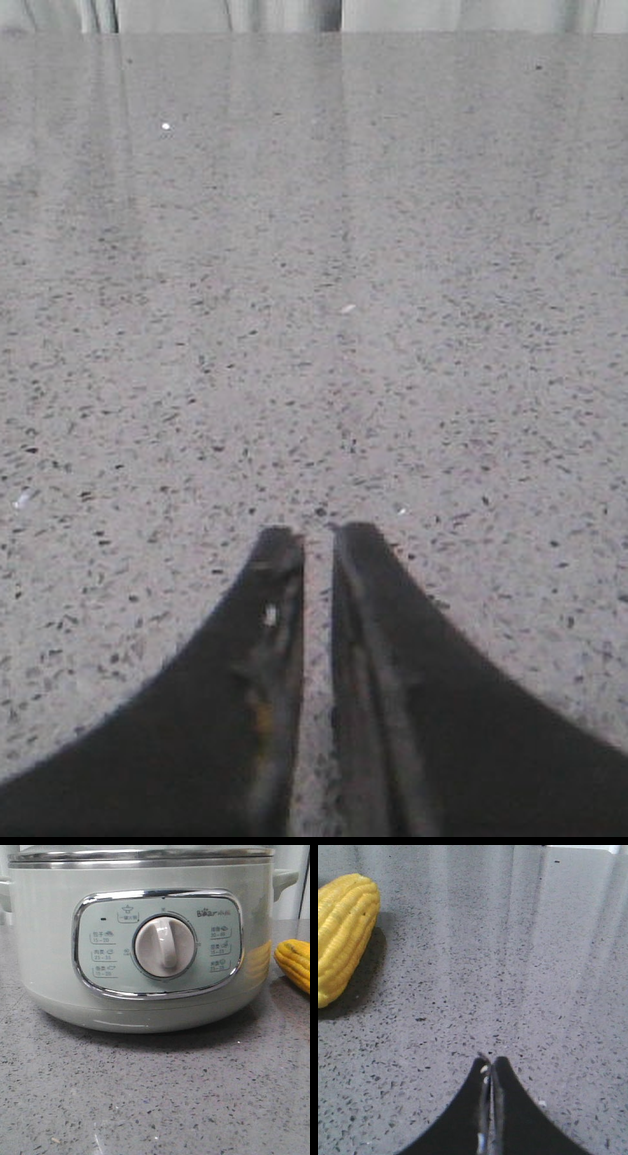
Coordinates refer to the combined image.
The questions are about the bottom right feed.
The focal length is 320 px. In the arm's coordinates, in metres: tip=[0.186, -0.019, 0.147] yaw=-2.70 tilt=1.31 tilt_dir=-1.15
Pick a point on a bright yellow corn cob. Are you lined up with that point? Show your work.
Bright yellow corn cob: pixel (327, 939)
Going straight down, the gripper lands at: (490, 1137)
Offset right in the image ≈ -0.094 m
Offset up in the image ≈ 0.095 m
Image right, in the arm's axes = (cos(yaw), sin(yaw)) = (cos(-2.70), sin(-2.70)) = (-0.904, -0.427)
Image up, in the arm's axes = (-sin(yaw), cos(yaw)) = (0.427, -0.904)
Move = offset right * image right + offset up * image up = -0.094 * (-0.904, -0.427) + 0.095 * (0.427, -0.904) = (0.126, -0.046) m
Goal = tip + move = (0.186, -0.019) + (0.126, -0.046) = (0.312, -0.065) m
Distance to move = sqrt(0.126^2 + (-0.046)^2) = 0.134 m
Lined up (within 0.02 m)? 0.134 >= 0.02, so no
